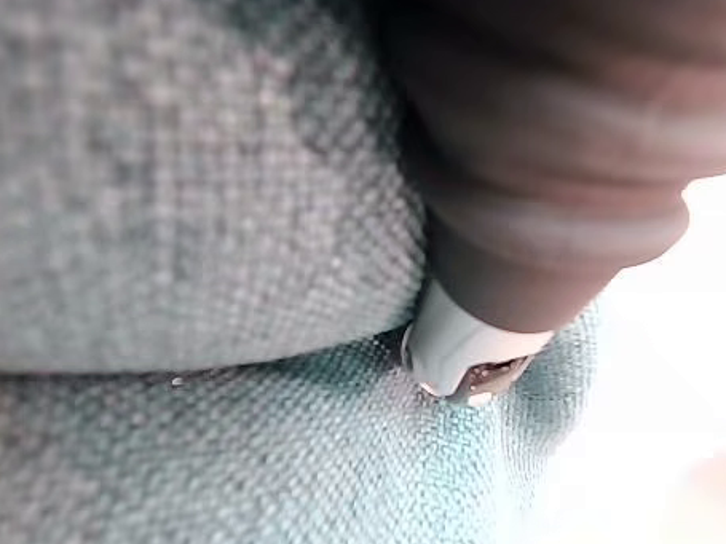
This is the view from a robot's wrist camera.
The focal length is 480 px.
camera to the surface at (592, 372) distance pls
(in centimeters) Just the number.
10.1

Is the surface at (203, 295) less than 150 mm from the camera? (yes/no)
yes

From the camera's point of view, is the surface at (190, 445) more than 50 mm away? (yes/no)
yes

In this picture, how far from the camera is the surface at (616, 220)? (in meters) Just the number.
0.059

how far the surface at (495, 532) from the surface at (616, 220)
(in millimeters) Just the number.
70

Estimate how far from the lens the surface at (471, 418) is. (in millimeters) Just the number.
97

